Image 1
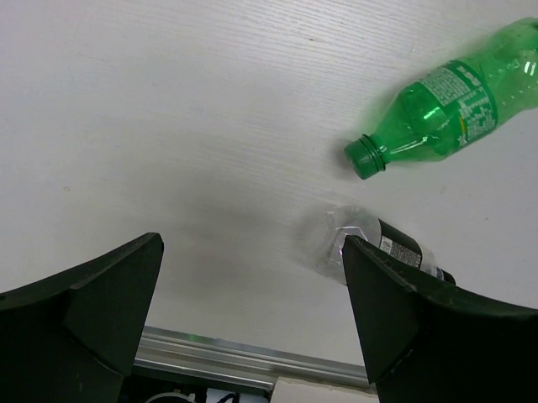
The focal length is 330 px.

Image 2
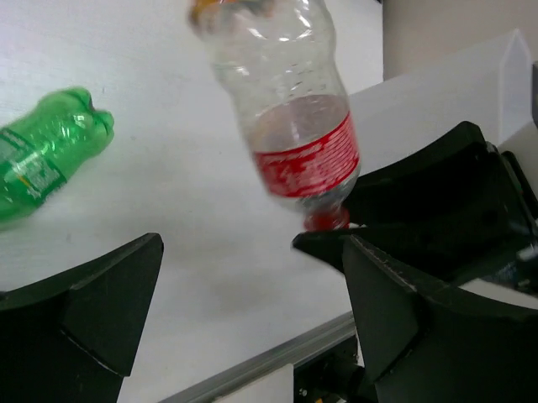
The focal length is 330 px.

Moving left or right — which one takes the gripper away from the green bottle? right
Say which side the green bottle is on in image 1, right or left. right
